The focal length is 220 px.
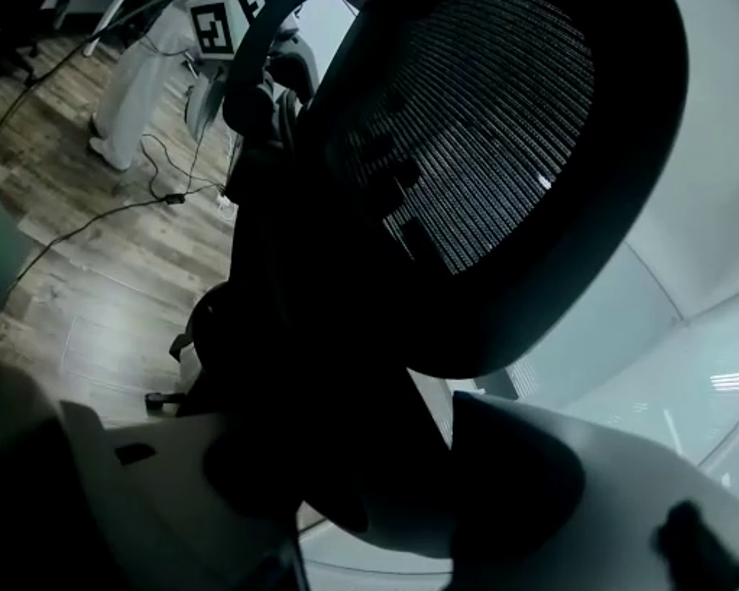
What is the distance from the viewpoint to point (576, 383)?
1.059 meters

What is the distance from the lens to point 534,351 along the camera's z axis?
4.264 ft

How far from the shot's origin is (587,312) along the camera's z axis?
1.141 m

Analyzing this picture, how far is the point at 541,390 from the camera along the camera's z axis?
1186 mm

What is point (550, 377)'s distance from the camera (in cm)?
117.9

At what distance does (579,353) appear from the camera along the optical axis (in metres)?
1.109
